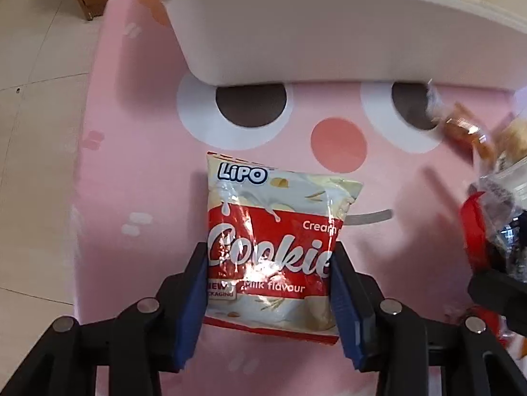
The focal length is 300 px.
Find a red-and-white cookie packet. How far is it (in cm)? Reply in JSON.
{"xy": [274, 245], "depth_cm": 10.1}
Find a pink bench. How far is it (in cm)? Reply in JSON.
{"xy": [133, 149], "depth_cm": 14.2}
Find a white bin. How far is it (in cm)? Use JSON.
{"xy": [363, 34], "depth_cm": 12.5}
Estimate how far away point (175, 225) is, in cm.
13.4
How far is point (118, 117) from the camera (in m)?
0.146
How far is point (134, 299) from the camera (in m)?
0.122
